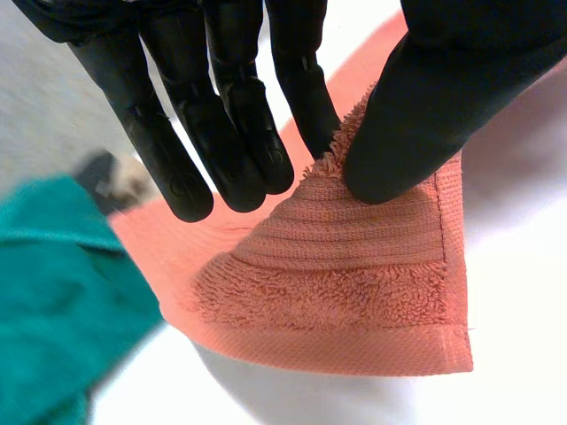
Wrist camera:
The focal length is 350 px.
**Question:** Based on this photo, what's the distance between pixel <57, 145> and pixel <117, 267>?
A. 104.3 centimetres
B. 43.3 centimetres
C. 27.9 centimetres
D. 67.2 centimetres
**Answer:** B. 43.3 centimetres

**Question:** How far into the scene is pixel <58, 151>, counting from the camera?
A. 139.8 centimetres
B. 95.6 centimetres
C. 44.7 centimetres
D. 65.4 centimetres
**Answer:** D. 65.4 centimetres

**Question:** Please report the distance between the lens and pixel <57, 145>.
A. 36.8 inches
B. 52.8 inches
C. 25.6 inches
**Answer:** C. 25.6 inches

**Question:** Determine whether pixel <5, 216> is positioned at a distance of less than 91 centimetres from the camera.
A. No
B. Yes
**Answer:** B. Yes

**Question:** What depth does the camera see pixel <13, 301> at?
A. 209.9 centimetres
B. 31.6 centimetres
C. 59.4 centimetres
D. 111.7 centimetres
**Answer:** B. 31.6 centimetres

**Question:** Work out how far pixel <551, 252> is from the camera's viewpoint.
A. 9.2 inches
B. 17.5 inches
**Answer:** A. 9.2 inches

